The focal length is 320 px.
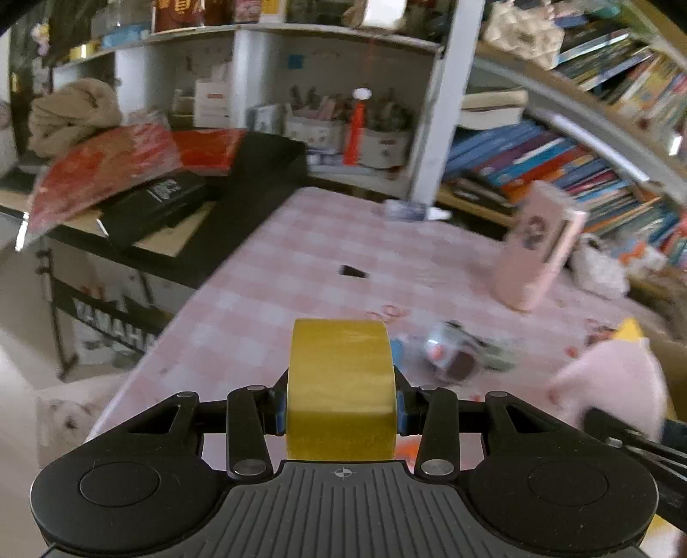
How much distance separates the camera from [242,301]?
0.331 meters

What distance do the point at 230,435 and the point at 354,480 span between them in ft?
0.109

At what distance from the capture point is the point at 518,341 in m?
0.351

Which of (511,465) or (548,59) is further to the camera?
(548,59)

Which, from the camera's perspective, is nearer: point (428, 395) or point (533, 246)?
point (428, 395)

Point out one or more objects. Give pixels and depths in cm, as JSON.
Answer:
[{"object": "pink checked table", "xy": [301, 241], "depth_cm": 43.0}]

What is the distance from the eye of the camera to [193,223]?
1.292 feet

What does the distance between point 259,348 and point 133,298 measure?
3.390ft

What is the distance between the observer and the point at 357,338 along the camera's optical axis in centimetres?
12.3

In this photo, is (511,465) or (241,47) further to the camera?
(241,47)

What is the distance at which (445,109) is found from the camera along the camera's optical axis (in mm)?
424

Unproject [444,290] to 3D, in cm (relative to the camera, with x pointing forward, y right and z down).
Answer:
(40.0, 12.8, -0.7)

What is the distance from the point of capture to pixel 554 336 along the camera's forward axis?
1.207ft

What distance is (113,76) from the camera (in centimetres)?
52.1

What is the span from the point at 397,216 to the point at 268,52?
1.667 ft

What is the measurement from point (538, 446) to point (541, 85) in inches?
25.80

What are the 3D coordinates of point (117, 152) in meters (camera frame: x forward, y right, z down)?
(0.468, -0.447, -0.283)

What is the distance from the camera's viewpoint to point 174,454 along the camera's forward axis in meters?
0.059
